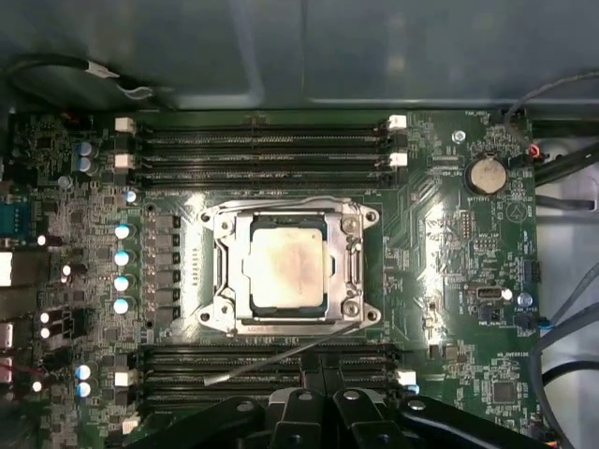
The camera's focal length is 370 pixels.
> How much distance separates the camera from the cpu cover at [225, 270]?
About 0.205 m from the camera.
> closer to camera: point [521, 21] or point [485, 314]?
Going with point [521, 21].
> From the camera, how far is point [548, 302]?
That's 0.223 m.
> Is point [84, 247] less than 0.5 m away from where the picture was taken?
yep
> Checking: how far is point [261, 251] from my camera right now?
0.204 m or so.
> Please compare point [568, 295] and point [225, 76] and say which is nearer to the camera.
Point [225, 76] is in front.
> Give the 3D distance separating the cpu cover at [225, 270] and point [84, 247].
Somewhere around 0.083 m.
